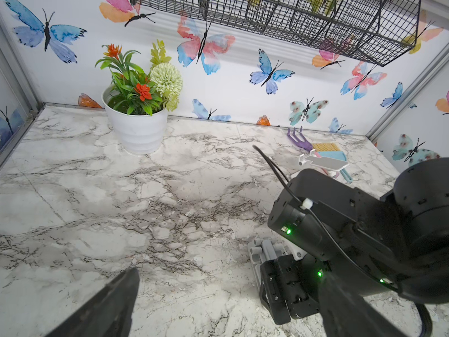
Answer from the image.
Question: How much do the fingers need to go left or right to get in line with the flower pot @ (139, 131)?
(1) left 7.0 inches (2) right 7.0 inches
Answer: (1)

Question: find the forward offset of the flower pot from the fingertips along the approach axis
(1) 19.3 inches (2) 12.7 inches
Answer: (2)

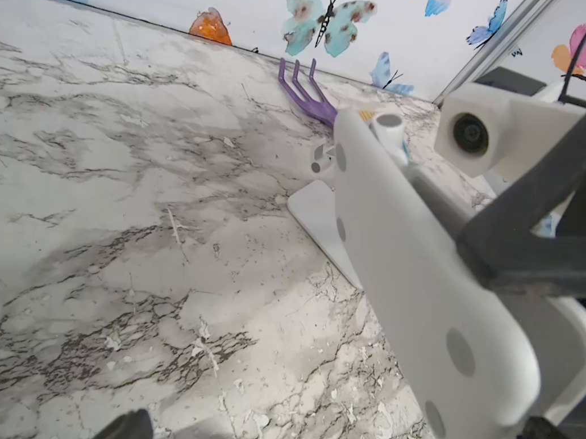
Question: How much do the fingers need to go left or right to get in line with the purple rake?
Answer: Left 0.3 inches

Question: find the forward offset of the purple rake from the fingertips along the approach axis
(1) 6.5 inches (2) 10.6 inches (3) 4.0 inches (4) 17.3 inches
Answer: (4)

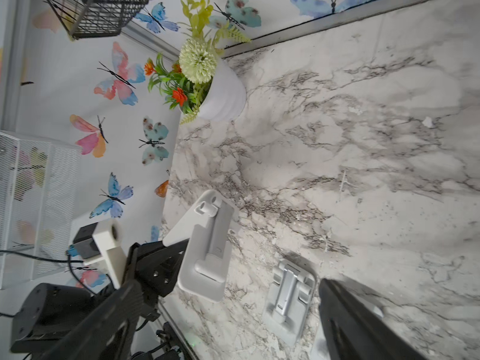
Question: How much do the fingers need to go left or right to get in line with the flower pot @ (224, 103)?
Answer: Left 0.2 inches

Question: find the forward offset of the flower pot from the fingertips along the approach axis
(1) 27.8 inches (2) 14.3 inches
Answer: (2)

